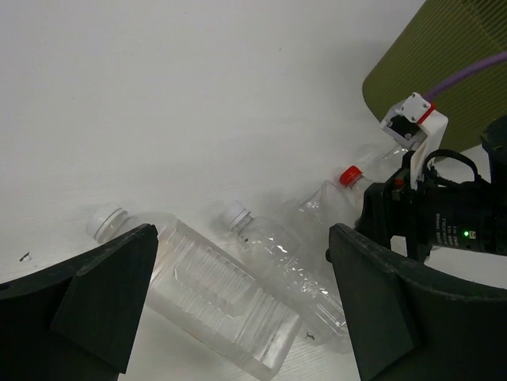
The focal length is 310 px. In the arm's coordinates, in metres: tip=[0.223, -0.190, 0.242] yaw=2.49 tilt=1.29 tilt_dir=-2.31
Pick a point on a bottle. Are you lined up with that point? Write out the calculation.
Bottle: pixel (201, 289)
Going straight down, the gripper lands at: (200, 272)
Offset right in the picture ≈ 0.003 m
Offset up in the picture ≈ -0.015 m
Picture right, in the arm's axes = (cos(yaw), sin(yaw)) = (cos(2.49), sin(2.49)) = (-0.795, 0.606)
Picture up, in the arm's axes = (-sin(yaw), cos(yaw)) = (-0.606, -0.795)
Move = offset right × picture right + offset up × picture up = 0.003 × (-0.795, 0.606) + (-0.015) × (-0.606, -0.795) = (0.007, 0.014) m
Target = tip + move = (0.223, -0.190) + (0.007, 0.014) = (0.230, -0.176) m
Length of the move = √(0.007² + 0.014²) = 0.016 m
Lined up (within 0.02 m)? 0.016 < 0.02, so yes
